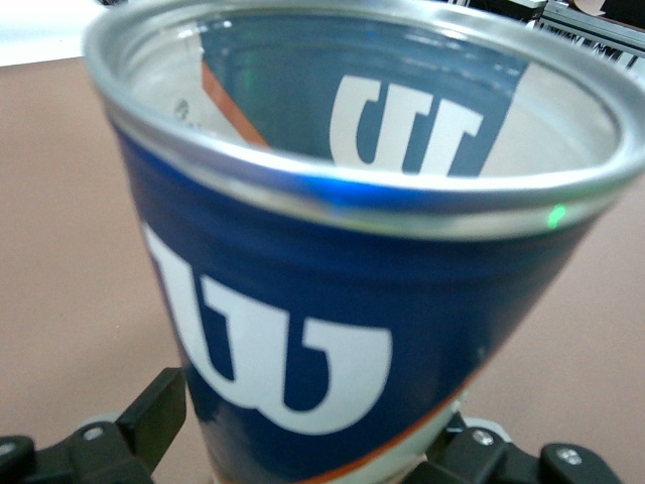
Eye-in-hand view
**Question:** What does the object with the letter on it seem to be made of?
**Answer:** Thin, partly clear plastic

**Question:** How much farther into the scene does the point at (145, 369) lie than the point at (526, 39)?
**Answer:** 10.7 centimetres

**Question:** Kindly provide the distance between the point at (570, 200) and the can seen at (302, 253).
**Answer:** 6.2 centimetres

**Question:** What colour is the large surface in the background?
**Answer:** The surface is a light brown or tan colour.

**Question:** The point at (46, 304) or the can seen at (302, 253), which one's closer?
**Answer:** The can seen at (302, 253)

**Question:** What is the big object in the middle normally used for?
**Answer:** It is a cup, normally used for holding drinks.

